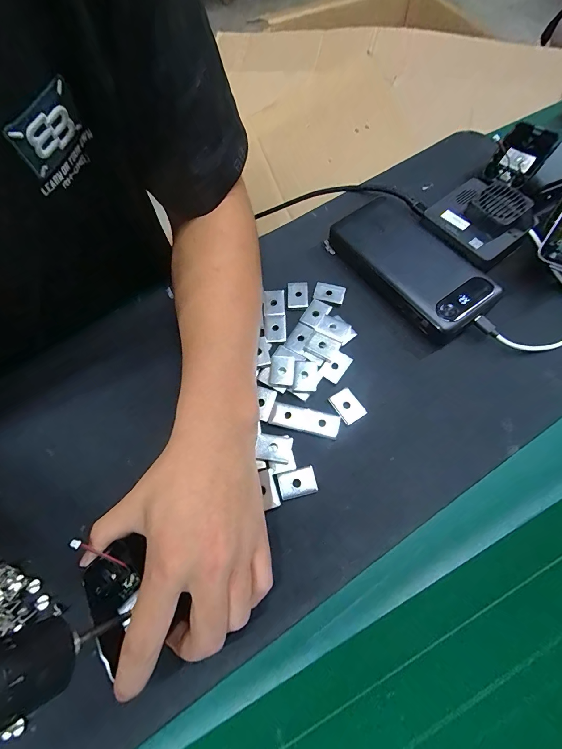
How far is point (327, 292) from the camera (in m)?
0.313
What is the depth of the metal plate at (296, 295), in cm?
31.8
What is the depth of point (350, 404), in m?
0.271
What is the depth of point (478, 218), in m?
0.291
